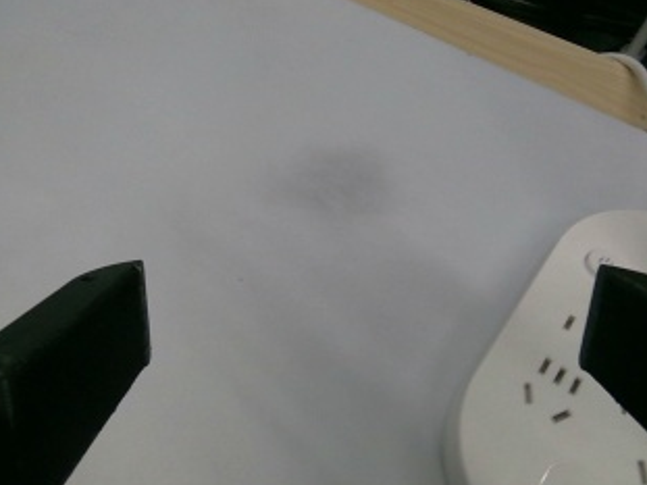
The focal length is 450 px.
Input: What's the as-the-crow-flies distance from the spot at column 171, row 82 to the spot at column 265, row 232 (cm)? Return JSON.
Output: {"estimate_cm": 15.2}
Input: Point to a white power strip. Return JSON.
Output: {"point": [544, 406]}
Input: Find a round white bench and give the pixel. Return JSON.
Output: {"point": null}
